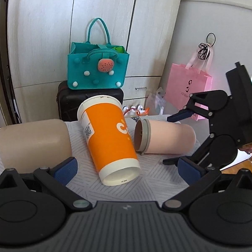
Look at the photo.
Pick the farther one: the teal felt bag at x=99, y=70 or the grey patterned cloth at x=145, y=181. teal felt bag
Which one's nearer, the pink paper bag at x=189, y=86 or the beige cup at x=36, y=143? beige cup
The black case at x=70, y=103 closer than 100 cm to the lens? (Y/N) Y
Can you tell if the surface at x=210, y=208 is closer to the camera than the orange paper cup at x=110, y=139? (Y/N) Y
Which lies at a shorter distance from the camera: the surface at x=144, y=219 or the surface at x=39, y=152? surface at x=144, y=219
